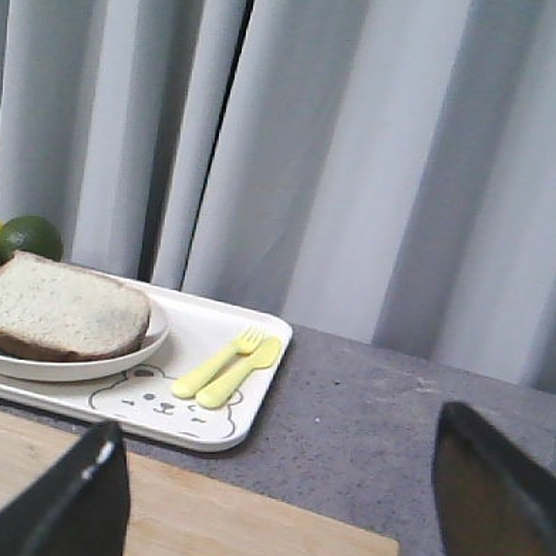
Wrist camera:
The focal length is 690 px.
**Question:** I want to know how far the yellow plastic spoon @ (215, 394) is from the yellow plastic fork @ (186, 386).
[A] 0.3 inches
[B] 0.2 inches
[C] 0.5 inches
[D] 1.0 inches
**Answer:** [D] 1.0 inches

